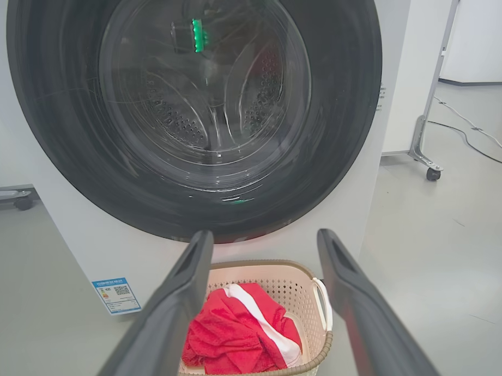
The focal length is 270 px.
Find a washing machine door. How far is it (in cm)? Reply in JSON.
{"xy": [194, 114], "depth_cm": 44.8}
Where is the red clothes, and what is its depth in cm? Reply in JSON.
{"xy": [233, 338], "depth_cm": 43.2}
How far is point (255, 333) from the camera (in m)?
0.44
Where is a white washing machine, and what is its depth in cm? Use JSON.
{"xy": [90, 245], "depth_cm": 48.2}
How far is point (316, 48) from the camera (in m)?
0.36
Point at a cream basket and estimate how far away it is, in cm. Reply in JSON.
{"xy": [292, 282], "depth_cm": 54.7}
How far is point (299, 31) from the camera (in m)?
0.36
